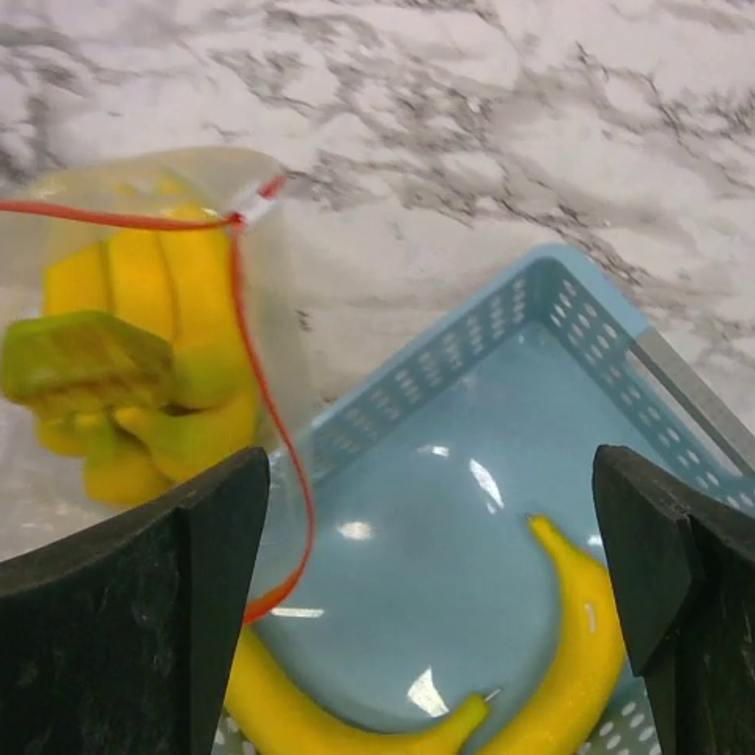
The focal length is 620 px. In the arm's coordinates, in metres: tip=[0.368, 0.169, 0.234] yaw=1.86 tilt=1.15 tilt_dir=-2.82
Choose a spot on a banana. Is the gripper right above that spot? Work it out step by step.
Banana: pixel (279, 719)
Going straight down, the gripper lands at: (466, 512)
Offset right in the image ≈ -0.093 m
Offset up in the image ≈ -0.102 m
Image right, in the arm's axes = (cos(yaw), sin(yaw)) = (cos(1.86), sin(1.86)) = (-0.285, 0.958)
Image up, in the arm's axes = (-sin(yaw), cos(yaw)) = (-0.958, -0.285)
Move = offset right × image right + offset up × image up = -0.093 × (-0.285, 0.958) + (-0.102) × (-0.958, -0.285) = (0.124, -0.060) m
Goal = tip + move = (0.368, 0.169) + (0.124, -0.060) = (0.492, 0.109) m
Distance to move = √(0.124² + (-0.060)²) = 0.138 m
Lined up (within 0.02 m)? 0.138 ≥ 0.02, so no
